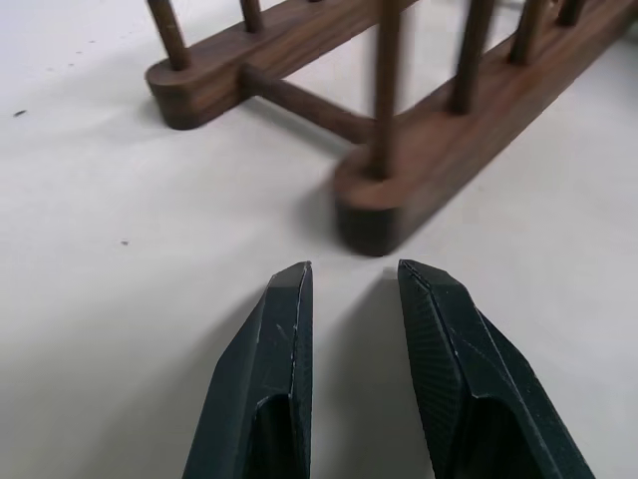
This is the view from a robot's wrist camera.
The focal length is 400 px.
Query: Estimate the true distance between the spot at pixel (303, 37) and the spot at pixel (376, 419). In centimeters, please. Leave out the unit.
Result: 16.3
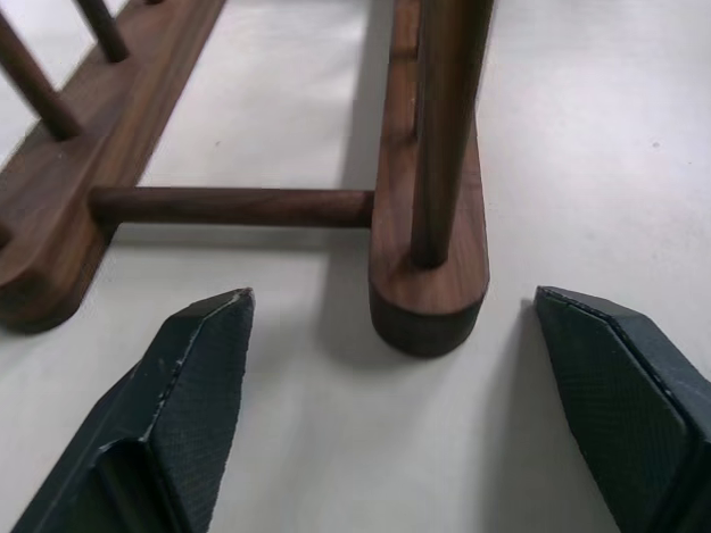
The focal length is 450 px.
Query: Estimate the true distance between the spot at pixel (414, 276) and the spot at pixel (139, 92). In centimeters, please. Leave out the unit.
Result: 11.3
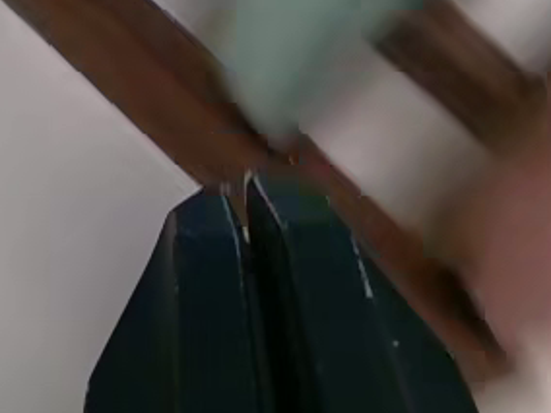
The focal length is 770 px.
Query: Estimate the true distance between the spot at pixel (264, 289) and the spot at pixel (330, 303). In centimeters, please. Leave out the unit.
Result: 1.0
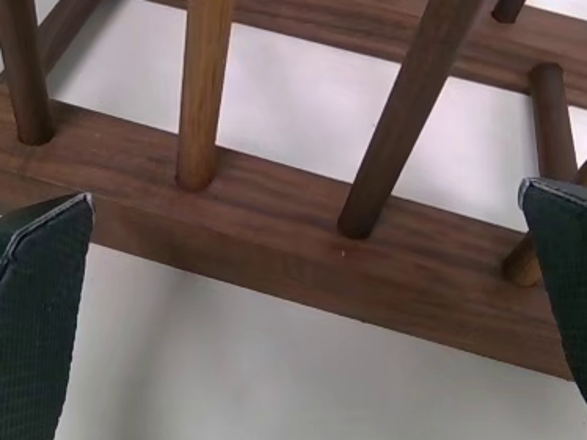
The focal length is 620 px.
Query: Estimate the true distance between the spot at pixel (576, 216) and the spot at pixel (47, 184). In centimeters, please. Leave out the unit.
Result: 10.2
